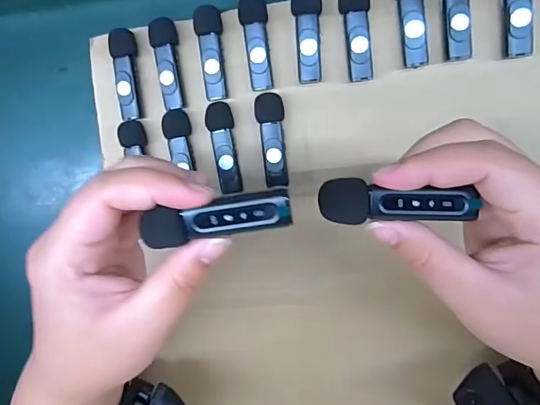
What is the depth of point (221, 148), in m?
0.294
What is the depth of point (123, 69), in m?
0.304
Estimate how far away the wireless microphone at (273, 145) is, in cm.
29.7
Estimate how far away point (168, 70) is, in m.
0.298
